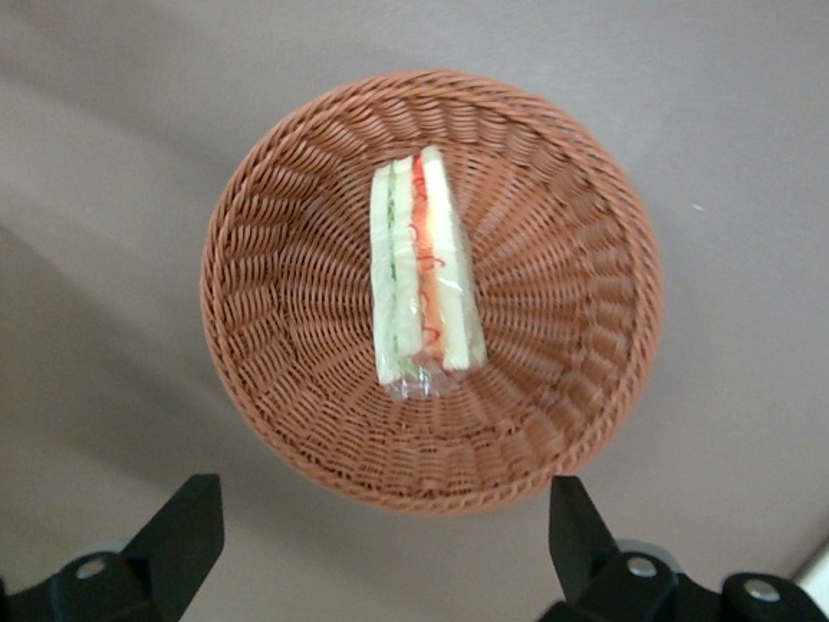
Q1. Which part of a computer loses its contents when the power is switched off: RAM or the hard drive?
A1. RAM

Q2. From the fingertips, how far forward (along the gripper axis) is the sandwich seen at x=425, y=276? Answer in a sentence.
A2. Along the gripper's pointing direction, the sandwich seen at x=425, y=276 lies ahead of the fingertips by 15 centimetres.

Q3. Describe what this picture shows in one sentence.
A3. Seen from above, a wrapped sandwich lies in a round, reddish-brown wicker basket on a plain grey surface, with two black gripper fingers at the bottom of the view.

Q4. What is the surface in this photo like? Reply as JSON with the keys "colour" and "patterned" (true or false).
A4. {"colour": "grey", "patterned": false}

